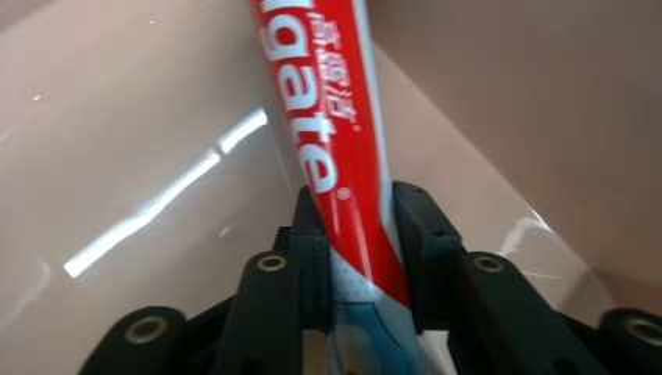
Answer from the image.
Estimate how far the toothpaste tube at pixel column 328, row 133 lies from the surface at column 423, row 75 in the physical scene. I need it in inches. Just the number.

2.7

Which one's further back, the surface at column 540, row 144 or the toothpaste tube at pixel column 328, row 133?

surface at column 540, row 144

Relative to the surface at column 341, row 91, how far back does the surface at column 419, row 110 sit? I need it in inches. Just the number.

2.2

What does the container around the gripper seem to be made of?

Smooth, glossy plastic

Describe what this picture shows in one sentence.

A black robot gripper is grasping a red and white Colgate toothpaste tube inside a shiny, beige-pink container.

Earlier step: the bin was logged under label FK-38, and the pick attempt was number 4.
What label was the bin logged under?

FK-38

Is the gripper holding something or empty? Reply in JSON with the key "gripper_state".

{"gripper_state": "holding something"}

